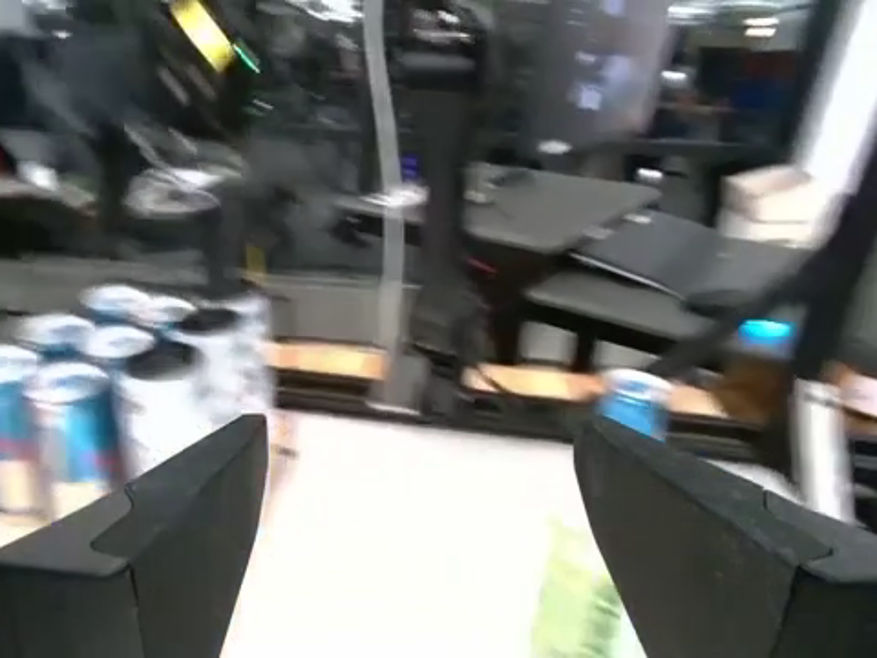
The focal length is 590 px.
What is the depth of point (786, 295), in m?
0.562
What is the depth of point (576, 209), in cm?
113.8
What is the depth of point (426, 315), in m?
0.641
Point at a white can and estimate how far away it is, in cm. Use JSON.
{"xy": [161, 386], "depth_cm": 41.6}
